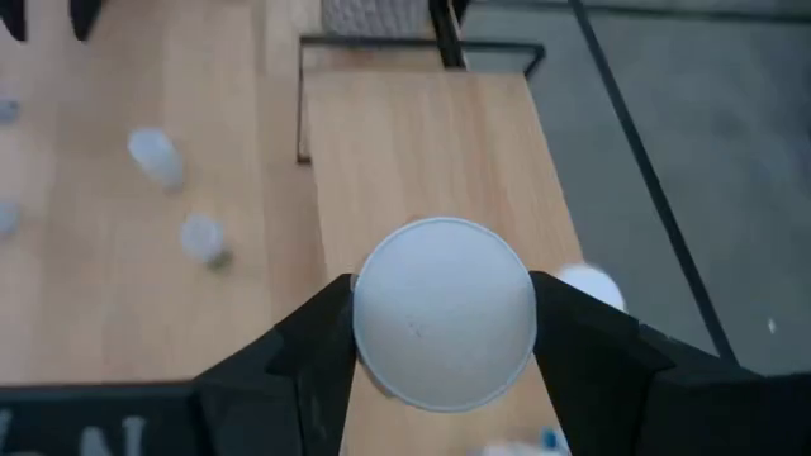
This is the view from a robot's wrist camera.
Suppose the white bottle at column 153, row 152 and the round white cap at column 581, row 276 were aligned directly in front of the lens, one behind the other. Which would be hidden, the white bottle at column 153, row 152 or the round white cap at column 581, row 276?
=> the white bottle
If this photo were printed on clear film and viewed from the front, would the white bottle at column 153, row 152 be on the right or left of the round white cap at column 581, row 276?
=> left
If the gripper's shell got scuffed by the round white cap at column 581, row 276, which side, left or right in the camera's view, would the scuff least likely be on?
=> left
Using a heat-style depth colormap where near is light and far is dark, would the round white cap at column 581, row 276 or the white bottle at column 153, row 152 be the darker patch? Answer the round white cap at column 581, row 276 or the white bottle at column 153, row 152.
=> the white bottle
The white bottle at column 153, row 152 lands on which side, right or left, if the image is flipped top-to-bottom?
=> left
